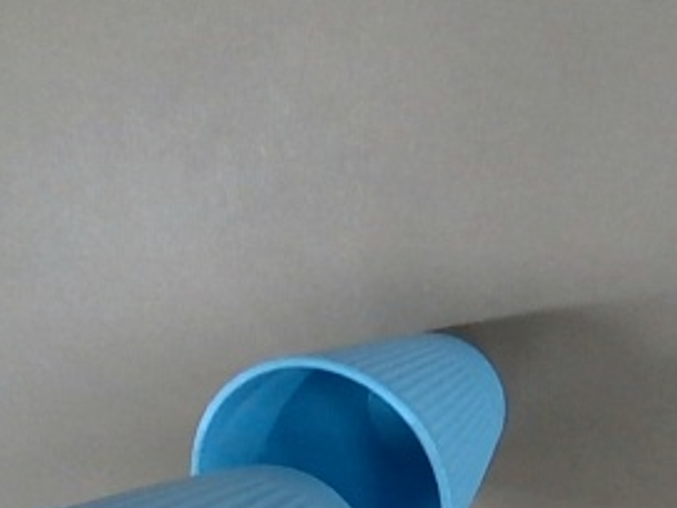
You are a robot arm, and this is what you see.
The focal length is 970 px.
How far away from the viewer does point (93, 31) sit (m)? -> About 0.40 m.
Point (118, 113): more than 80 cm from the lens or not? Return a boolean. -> False
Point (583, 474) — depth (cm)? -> About 35 cm.
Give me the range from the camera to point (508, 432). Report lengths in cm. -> About 36 cm.
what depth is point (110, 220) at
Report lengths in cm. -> About 41 cm.
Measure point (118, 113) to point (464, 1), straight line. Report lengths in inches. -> About 6 in.
